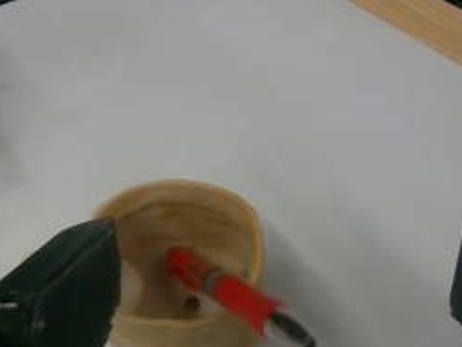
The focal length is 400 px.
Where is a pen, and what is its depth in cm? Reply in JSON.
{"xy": [250, 305], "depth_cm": 14.4}
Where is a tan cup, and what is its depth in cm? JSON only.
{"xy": [176, 333], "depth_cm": 14.9}
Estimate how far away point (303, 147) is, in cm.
28.8
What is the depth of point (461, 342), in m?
0.211
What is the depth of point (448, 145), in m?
0.281
